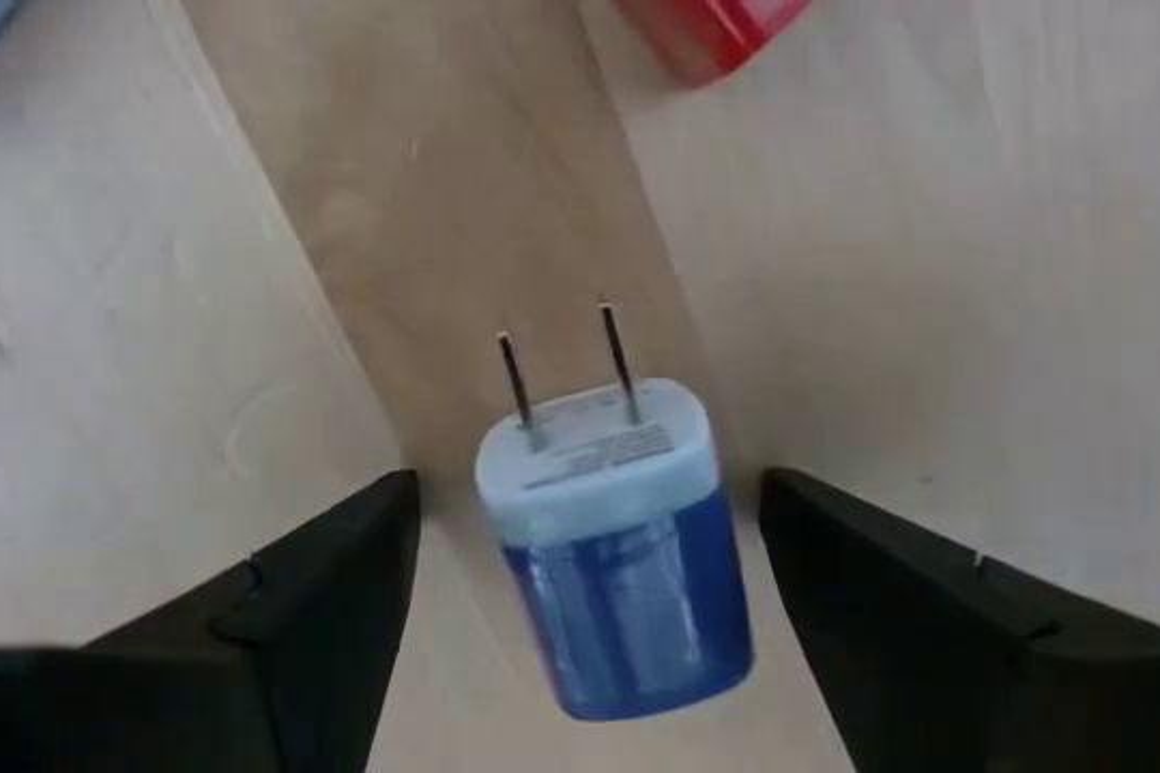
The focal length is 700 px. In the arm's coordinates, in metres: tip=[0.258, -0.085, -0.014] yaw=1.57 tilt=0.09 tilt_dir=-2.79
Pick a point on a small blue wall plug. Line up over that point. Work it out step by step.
Small blue wall plug: pixel (617, 546)
Going straight down, the gripper lands at: (602, 501)
Error right in the image ≈ 0.000 m
Error up in the image ≈ 0.006 m (measured in the arm's xy plane; from this camera angle, the point appears below the landing spot)
Image right, in the arm's axes = (cos(yaw), sin(yaw)) = (cos(1.57), sin(1.57)) = (0.001, 1.000)
Image up, in the arm's axes = (-sin(yaw), cos(yaw)) = (-1.000, 0.001)
Move = error right × image right + error up × image up = 0.000 × (0.001, 1.000) + 0.006 × (-1.000, 0.001) = (-0.006, 0.000) m
New position = tip + move = (0.258, -0.085) + (-0.006, 0.000) = (0.252, -0.085) m
Distance to move = √((-0.006)² + 0.000²) = 0.006 m
Lined up before moving (within 0.02 m)? 0.006 < 0.02, so yes
